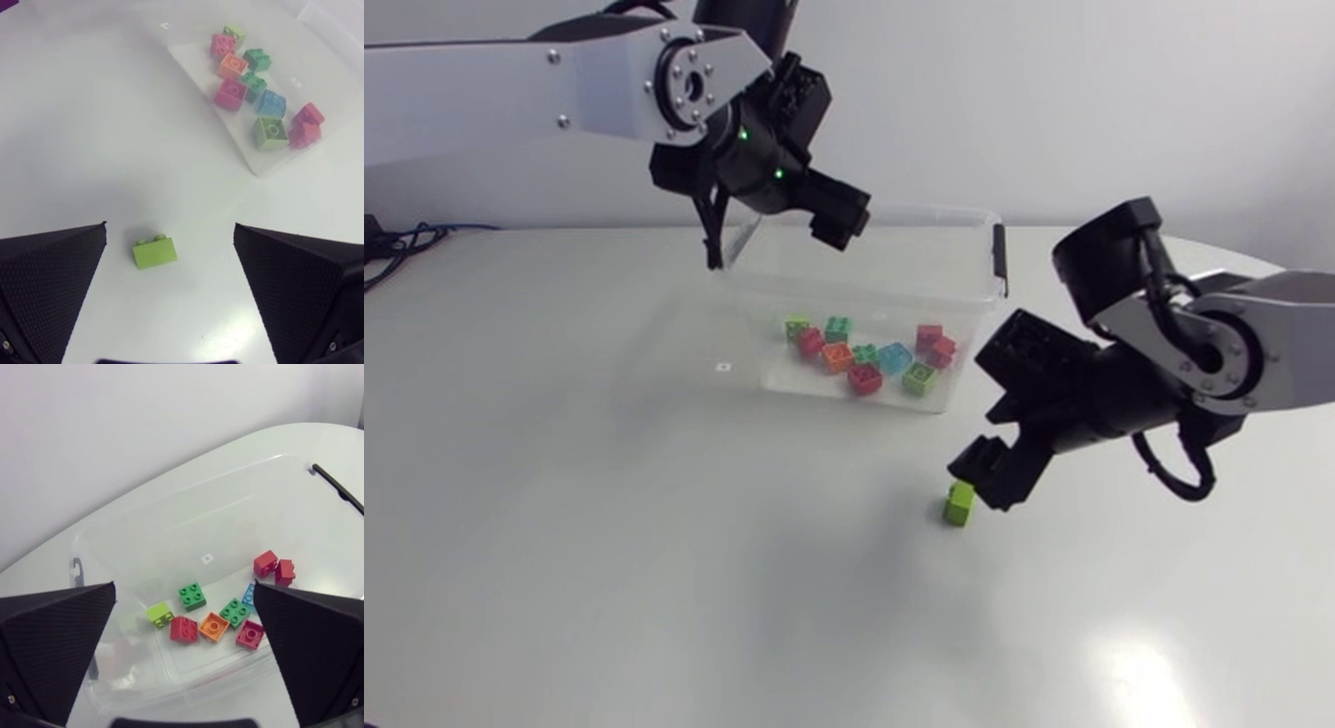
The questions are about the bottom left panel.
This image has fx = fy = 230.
(1) Which object, the spot at (63, 375) or the container at pixel (344, 496), has more distance to the camera?
Solution: spot at (63, 375)
(2) Next: depth of the spot at (246, 400) minus depth of the spot at (164, 506). Report lengths in mm.
Solution: 287
(3) How far is the spot at (152, 636) from me, looking through this camera? Report lengths in mm.
Solution: 318
